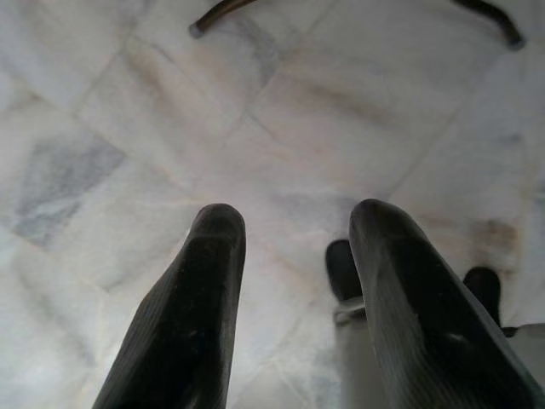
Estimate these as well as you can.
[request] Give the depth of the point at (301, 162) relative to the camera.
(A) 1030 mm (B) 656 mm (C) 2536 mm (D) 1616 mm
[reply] B
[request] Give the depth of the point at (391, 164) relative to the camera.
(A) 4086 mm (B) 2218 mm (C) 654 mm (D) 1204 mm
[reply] C
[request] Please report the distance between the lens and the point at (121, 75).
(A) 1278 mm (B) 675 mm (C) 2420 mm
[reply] B
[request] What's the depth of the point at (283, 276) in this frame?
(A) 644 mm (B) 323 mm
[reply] A
